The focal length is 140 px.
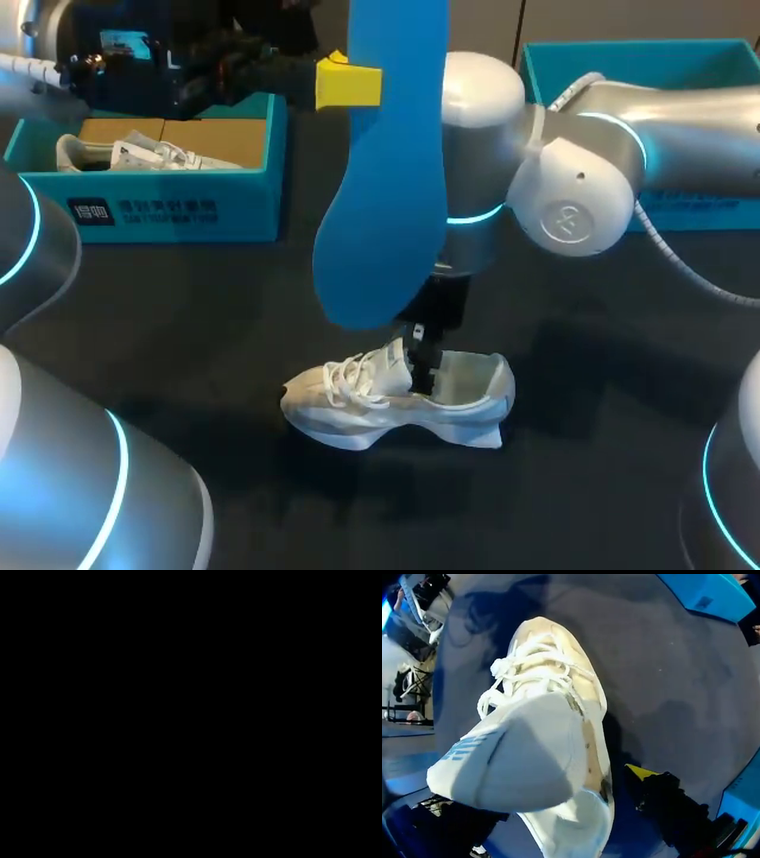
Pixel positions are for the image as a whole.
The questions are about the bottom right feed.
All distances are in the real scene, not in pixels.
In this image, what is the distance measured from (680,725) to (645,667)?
102 millimetres

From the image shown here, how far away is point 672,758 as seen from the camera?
0.543ft

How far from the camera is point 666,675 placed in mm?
169

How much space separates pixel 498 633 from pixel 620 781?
0.325m

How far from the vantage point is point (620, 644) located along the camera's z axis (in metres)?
0.180

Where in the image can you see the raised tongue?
(512, 758)

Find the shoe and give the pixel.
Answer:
(553,683)

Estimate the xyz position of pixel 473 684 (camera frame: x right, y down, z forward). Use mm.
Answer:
(-180, -57, 213)

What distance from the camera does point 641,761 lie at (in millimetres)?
173

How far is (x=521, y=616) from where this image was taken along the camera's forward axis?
0.204m

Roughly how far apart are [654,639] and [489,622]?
31.6cm

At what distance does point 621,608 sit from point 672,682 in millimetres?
147

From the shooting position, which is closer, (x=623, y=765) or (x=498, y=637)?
(x=623, y=765)

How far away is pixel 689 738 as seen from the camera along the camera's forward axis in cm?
16.2

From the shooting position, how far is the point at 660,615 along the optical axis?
0.169m

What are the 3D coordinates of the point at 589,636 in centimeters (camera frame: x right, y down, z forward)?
(2.7, -11.8, 18.6)

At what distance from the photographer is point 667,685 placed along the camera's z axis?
169 millimetres

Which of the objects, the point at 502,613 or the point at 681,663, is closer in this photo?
the point at 681,663
